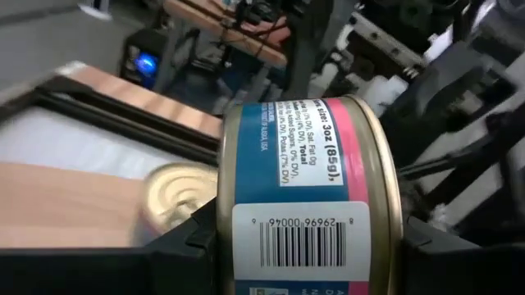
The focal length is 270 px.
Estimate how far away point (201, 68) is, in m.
2.501
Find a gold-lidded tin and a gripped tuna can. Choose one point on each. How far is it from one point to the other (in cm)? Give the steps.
Gold-lidded tin: at (376, 156), depth ≈ 7.0 cm
Gripped tuna can: at (310, 224), depth ≈ 6.5 cm
Difference across the image ≈ 2.5 cm
Depth difference = 7.0 − 6.5 = 0.5 cm
Distance = √(difference across the image² + depth difference²) = √(2.5² + 0.5²) = 2.5 cm
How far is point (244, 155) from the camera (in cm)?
7.4
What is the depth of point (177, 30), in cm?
155.5
